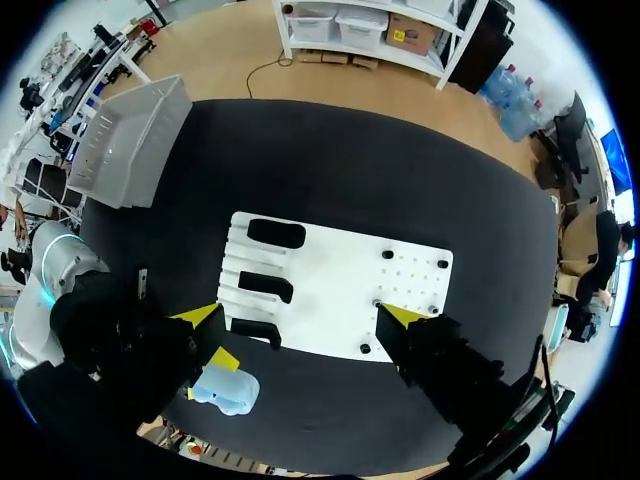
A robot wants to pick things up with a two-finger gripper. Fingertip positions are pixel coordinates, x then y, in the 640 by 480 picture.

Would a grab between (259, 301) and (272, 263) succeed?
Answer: Yes

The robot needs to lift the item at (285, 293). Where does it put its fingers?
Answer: [[266, 300], [272, 266]]

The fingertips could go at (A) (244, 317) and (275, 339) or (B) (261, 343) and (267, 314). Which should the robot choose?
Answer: B

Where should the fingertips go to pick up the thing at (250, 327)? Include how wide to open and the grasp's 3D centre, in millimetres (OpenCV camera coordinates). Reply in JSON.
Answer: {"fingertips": [[257, 342], [262, 313]], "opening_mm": 42, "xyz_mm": [-58, 116, 235]}

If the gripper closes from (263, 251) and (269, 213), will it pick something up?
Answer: Yes

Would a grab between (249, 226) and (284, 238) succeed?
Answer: No

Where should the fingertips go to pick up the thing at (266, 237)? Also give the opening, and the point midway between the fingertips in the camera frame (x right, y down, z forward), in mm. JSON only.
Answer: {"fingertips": [[274, 255], [283, 214]], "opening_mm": 48, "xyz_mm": [-33, 2, 245]}

